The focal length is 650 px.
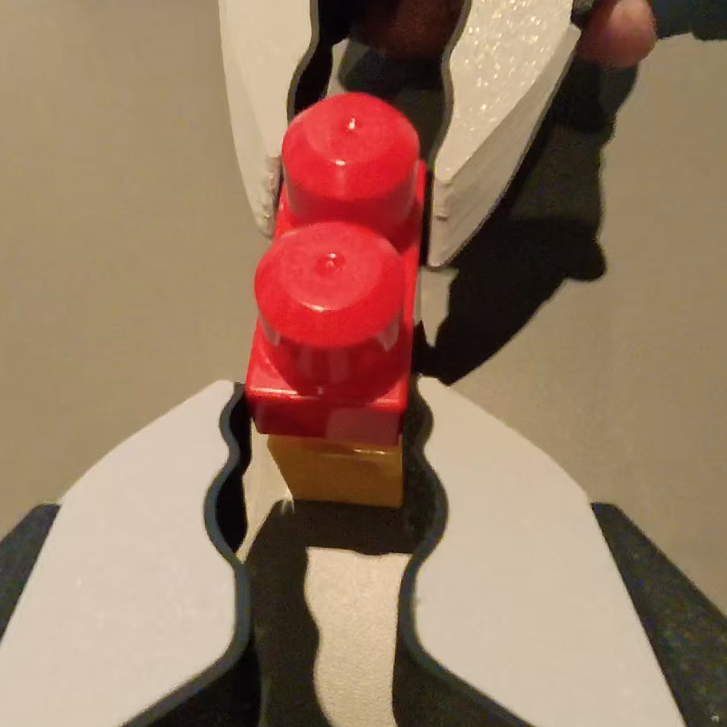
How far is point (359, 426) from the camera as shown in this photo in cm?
12.5

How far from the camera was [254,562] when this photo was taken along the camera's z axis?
0.557 feet

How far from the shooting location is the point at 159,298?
0.22 metres

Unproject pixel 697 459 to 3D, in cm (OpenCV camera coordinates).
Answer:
(8.9, 2.8, 17.8)

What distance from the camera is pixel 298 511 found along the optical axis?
6.95 inches

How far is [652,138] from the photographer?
236 mm

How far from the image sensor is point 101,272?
224 mm

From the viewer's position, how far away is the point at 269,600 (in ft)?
0.54

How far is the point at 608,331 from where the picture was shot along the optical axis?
20.0 cm

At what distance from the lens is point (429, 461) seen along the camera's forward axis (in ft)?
0.34
